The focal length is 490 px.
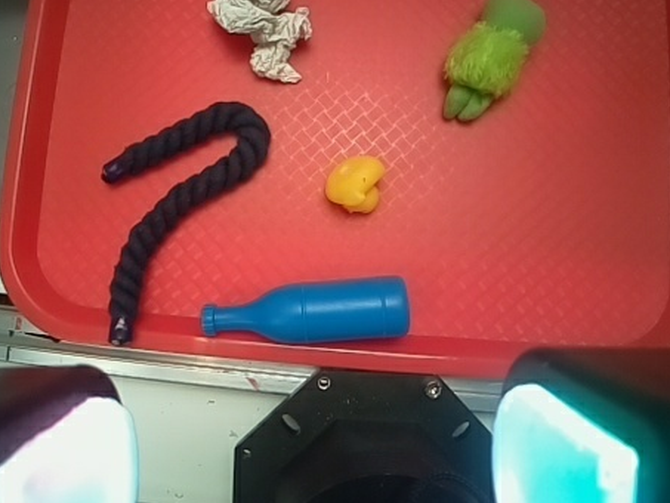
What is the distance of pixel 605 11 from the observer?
28.7 centimetres

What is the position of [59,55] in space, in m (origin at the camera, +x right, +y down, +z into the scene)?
(-0.171, -0.122, 0.281)

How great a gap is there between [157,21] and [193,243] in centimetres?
14.1

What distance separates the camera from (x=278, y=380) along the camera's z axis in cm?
28.2

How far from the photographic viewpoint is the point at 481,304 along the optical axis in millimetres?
279

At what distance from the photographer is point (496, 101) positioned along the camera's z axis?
0.931ft

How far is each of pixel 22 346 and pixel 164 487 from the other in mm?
122

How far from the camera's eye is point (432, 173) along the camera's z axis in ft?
0.924

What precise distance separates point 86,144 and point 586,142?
0.973 ft

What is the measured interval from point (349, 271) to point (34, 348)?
7.81 inches

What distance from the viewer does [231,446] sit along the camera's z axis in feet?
0.939

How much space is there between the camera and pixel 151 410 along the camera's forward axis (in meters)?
0.282

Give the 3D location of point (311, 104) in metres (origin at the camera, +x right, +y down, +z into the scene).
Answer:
(-0.014, -0.087, 0.283)

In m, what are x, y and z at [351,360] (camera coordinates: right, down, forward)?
(0.009, 0.059, 0.268)

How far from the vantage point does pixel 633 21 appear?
0.287 metres

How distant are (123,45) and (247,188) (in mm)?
122

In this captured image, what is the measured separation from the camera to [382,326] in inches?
10.04

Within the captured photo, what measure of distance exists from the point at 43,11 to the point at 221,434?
0.911 ft
